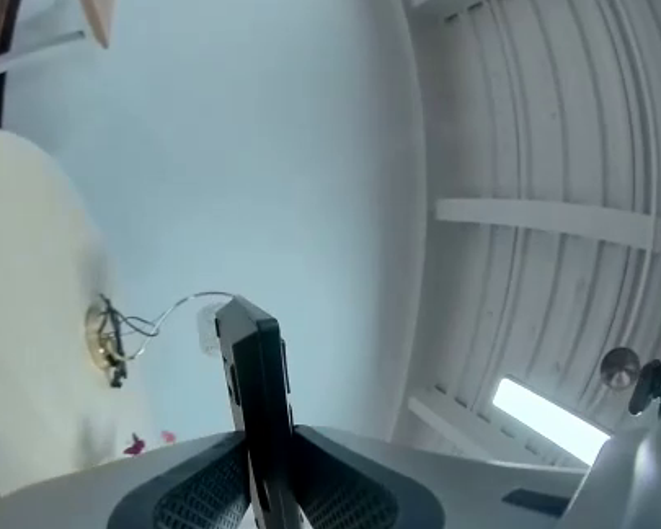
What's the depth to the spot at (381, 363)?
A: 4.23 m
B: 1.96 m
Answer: B
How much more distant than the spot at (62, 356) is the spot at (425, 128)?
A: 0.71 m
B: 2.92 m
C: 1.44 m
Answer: C
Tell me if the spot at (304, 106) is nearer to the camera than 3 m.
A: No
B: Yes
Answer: B
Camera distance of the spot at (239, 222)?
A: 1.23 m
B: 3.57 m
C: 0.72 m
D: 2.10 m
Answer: A
